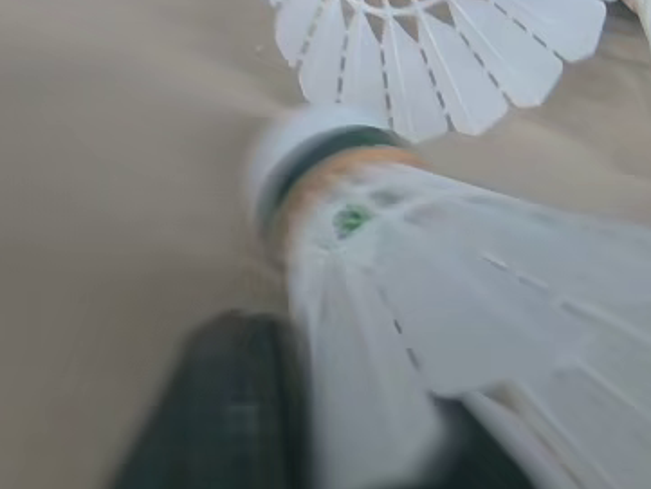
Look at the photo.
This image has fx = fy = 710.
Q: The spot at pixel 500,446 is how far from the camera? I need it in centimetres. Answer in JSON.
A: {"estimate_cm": 6.8}
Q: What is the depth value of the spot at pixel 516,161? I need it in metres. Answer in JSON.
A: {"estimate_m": 0.151}
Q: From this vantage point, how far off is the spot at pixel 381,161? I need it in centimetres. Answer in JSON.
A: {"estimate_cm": 10.8}
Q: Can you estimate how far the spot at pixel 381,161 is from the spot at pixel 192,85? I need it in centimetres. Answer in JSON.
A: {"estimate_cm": 5.1}
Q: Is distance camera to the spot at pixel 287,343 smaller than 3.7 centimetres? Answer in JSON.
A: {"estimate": false}
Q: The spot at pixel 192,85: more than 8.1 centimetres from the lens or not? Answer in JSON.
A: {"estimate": true}
